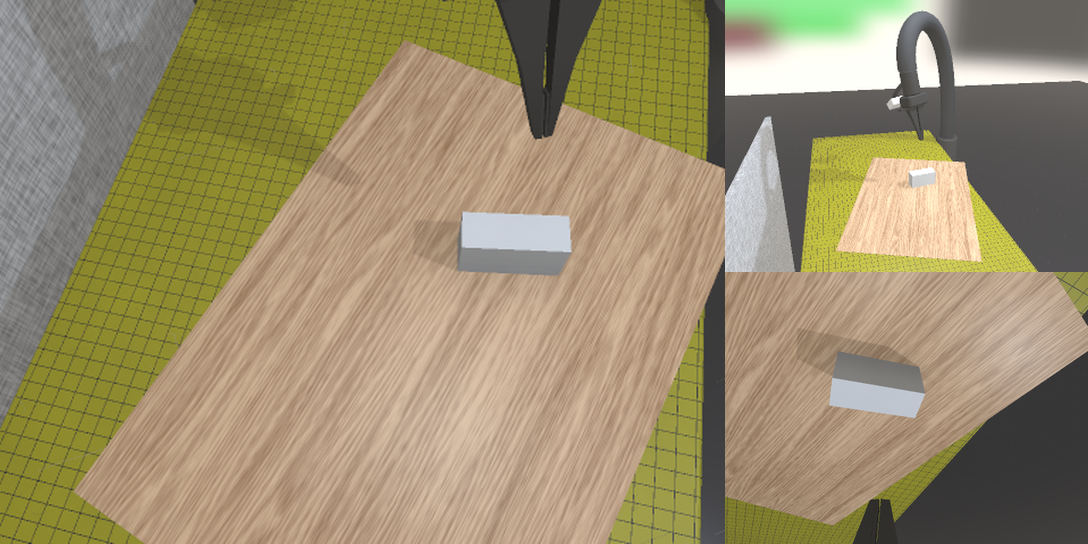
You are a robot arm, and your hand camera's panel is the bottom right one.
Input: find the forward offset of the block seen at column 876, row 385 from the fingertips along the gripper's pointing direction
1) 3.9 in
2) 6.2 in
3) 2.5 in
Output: 1) 3.9 in
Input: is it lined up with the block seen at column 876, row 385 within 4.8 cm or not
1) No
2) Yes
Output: 2) Yes
